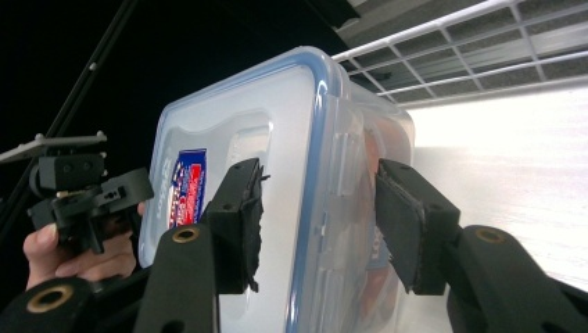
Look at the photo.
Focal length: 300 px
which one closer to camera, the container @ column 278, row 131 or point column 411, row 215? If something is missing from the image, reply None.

The nearer one is point column 411, row 215.

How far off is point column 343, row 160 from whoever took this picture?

Its depth is about 3.7 in.

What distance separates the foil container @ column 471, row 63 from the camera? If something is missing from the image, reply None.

None

